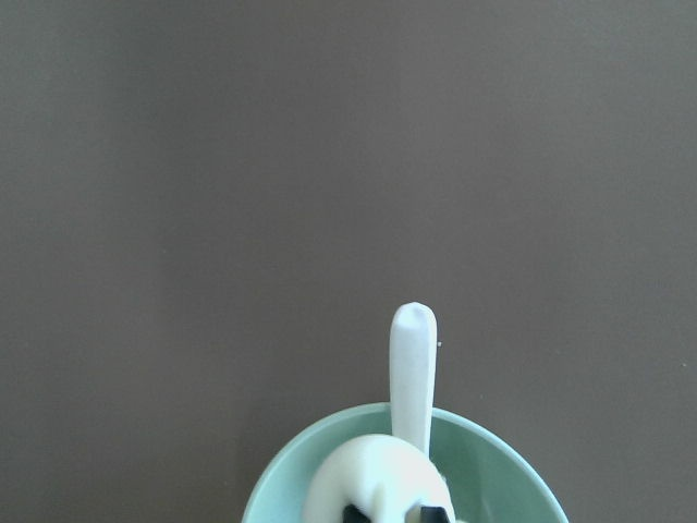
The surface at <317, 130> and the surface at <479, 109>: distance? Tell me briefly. approx 89 mm
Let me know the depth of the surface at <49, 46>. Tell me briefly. 330 mm, roughly.
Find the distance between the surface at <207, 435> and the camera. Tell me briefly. I'd say 274 mm.
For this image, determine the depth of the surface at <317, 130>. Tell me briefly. The camera is 283 mm from the surface at <317, 130>.
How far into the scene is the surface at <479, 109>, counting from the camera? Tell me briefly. The camera is 266 mm from the surface at <479, 109>.
